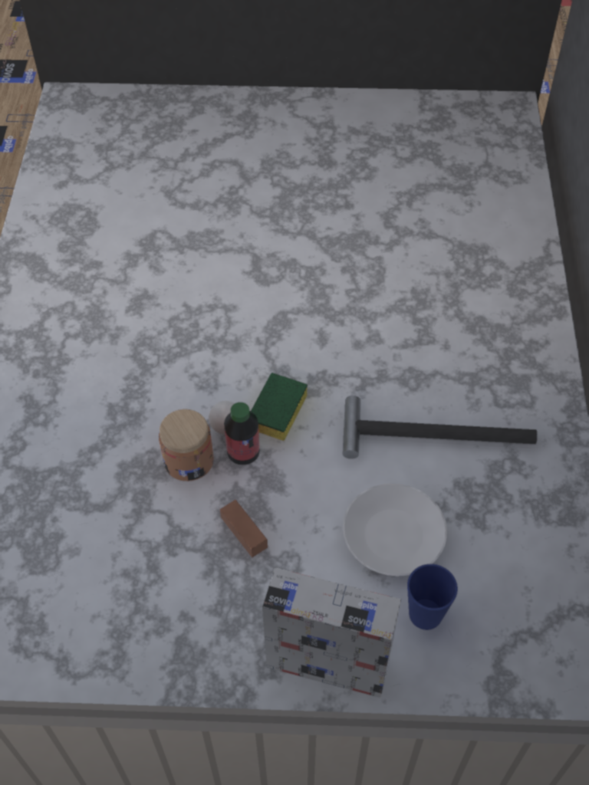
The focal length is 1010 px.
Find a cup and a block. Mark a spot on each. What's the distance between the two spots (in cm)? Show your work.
Cup: pixel (430, 594), depth ≈ 150.6 cm
Block: pixel (244, 528), depth ≈ 156.0 cm
Gap in the image plane ≈ 29.5 cm
Depth gap = 156.0 - 150.6 = 5.4 cm
Straight-line distance = sqrt(gap in the image plane^2 + depth gap^2) = sqrt(29.5^2 + 5.4^2) = 30.0 cm
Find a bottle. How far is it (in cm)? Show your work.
Pixel: (241, 435)
Edge pixels: (225, 434), (257, 432)
Apparent span = sqrt((257 - 225)^2 + (434 - 432)^2) = 32 px
Actual span ≈ 5.1 cm
Distance = focal length * actual span / apparent span = 1010 * 5.1 / 32 = 161.0 cm
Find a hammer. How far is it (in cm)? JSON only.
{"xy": [422, 431], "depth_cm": 167.3}
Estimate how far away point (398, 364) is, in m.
1.783
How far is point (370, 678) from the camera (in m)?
1.383
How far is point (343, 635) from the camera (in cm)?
129.1
